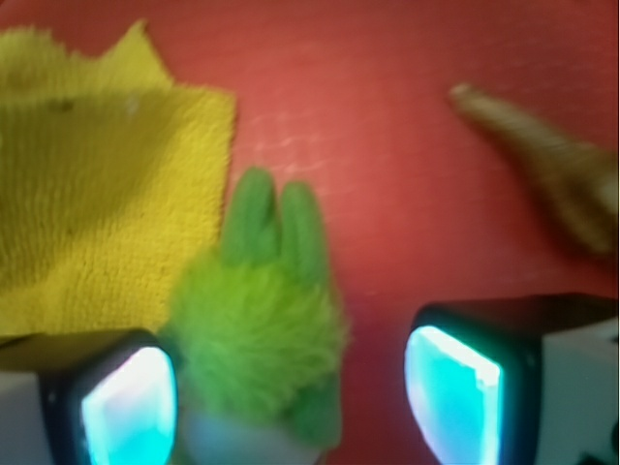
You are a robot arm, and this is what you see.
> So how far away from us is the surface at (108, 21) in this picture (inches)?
3.9
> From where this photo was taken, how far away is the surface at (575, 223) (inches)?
3.2
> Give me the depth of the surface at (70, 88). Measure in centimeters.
7.4
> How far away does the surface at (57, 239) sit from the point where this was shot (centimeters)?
8.1
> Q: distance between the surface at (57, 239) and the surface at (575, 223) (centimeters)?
13.9
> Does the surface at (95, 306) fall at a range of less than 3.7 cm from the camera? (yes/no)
No.
